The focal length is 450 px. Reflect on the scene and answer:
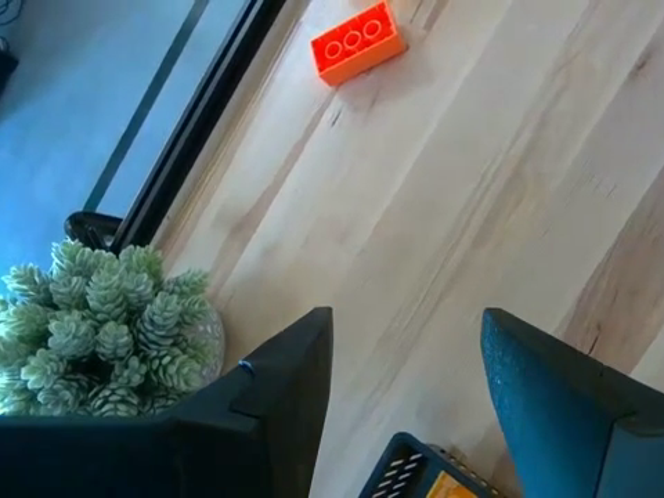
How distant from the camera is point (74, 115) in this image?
204.8 centimetres

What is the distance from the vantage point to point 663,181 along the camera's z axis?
235 millimetres

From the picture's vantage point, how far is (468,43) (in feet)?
1.00

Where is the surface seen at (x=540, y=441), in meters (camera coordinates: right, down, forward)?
(0.037, 0.034, 0.075)

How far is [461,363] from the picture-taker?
0.27 m

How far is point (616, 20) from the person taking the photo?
0.852 feet

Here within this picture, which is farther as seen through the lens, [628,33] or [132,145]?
[132,145]

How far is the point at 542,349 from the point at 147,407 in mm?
247

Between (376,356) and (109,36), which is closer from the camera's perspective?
(376,356)

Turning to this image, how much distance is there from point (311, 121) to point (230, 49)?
104mm

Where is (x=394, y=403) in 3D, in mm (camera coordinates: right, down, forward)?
(42, 101, 291)

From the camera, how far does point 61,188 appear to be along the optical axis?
78.86 inches

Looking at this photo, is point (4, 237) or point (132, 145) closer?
point (132, 145)

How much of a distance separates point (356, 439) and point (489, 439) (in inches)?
3.49

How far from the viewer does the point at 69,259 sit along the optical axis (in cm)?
29.0

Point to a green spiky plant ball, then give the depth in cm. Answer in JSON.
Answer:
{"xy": [93, 325], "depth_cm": 26.0}

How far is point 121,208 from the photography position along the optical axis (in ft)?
5.93

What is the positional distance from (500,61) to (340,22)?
13.6 cm
